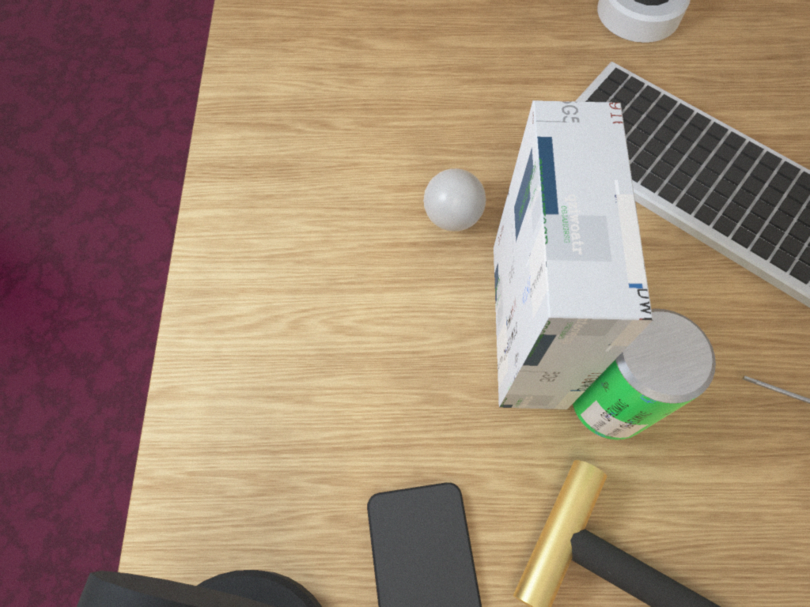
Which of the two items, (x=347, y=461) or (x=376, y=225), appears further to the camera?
(x=376, y=225)

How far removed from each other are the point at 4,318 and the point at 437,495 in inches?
55.55

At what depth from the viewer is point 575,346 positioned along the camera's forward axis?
371 millimetres

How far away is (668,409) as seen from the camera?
403mm

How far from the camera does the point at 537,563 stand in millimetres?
437

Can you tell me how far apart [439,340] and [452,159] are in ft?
0.640

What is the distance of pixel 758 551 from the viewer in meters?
0.462

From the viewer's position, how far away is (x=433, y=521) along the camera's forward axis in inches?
18.24

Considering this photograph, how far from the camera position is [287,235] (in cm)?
57.6

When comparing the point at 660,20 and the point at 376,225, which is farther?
the point at 660,20

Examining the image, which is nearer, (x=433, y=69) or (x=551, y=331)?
(x=551, y=331)

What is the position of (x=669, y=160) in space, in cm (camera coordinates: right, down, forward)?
(25.6, -13.9, 59.1)

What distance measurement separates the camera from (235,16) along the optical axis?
69.4 cm

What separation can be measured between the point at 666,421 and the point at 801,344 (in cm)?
14.7

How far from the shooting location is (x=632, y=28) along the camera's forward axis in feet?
2.164

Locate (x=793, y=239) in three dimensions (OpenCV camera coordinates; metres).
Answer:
(0.353, -0.058, 0.554)

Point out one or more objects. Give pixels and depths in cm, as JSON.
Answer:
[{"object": "ball", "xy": [455, 200], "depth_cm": 53.0}, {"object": "box", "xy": [567, 257], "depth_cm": 34.6}]

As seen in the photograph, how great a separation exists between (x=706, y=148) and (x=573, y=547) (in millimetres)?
403
